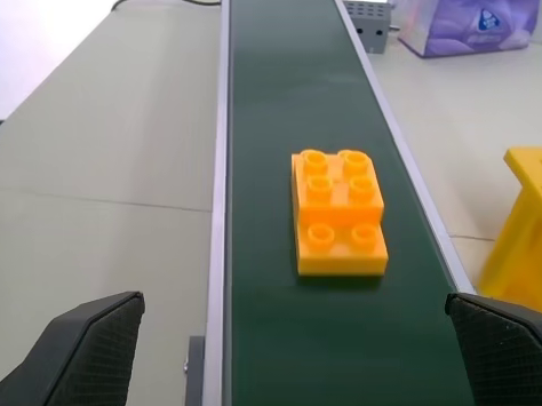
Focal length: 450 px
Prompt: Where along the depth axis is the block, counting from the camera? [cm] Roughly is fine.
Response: 16

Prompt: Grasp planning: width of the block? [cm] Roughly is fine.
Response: 3

